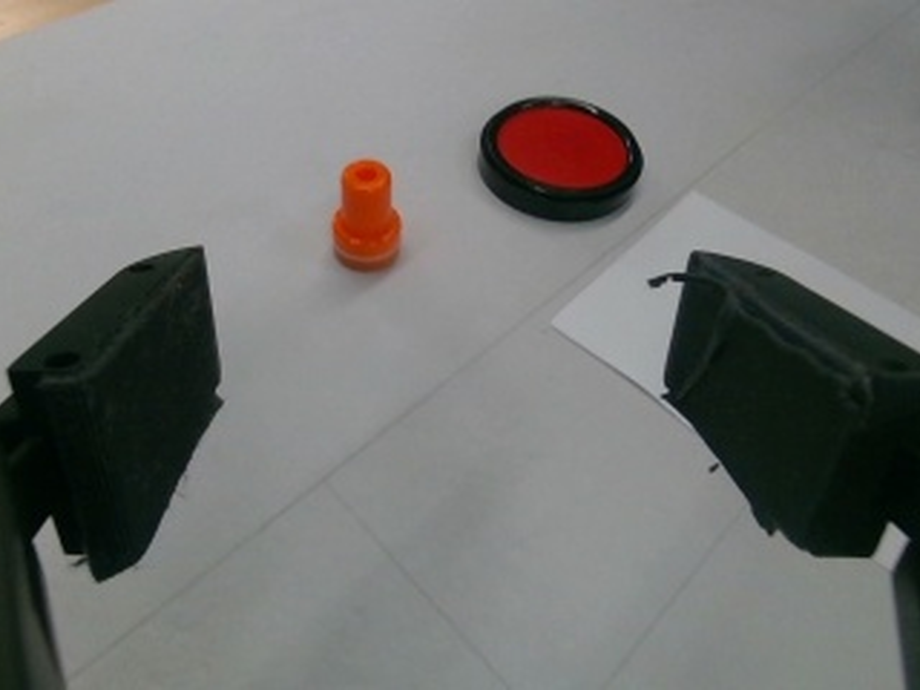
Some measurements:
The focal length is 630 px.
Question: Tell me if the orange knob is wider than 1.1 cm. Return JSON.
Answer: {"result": true}

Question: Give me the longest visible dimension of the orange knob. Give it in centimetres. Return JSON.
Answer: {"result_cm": 3.8}

